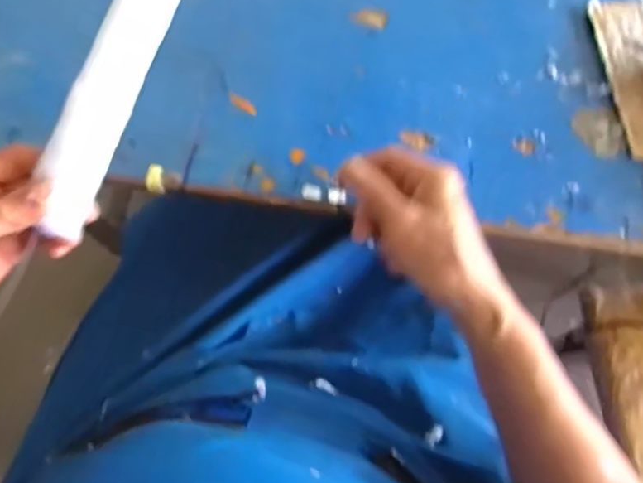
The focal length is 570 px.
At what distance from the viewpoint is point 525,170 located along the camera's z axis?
17.06 inches

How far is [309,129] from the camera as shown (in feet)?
1.429

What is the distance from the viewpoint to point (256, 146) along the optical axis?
430 millimetres

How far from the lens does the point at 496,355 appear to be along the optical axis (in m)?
0.334

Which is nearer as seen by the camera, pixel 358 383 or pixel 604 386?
pixel 358 383

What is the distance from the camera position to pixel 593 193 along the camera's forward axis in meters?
0.425

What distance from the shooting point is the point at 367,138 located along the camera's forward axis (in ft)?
1.420

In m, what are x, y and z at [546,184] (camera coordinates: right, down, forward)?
(0.171, -0.045, 0.429)

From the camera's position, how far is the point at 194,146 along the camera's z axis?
16.81 inches

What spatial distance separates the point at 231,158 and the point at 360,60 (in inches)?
5.32

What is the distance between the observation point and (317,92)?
447 mm

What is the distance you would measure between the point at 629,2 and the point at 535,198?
21.5 cm

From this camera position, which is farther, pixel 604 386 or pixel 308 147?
pixel 604 386

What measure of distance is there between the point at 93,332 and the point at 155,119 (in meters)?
0.210

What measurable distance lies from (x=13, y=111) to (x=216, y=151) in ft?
0.532

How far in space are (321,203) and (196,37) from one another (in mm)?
170

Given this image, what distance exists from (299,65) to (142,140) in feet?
0.448

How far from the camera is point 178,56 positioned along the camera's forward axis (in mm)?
441

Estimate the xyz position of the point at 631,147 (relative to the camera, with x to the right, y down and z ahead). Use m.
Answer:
(0.240, -0.074, 0.432)

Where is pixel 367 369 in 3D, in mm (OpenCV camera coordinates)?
(34, 89, 435)

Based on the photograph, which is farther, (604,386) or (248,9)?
(604,386)
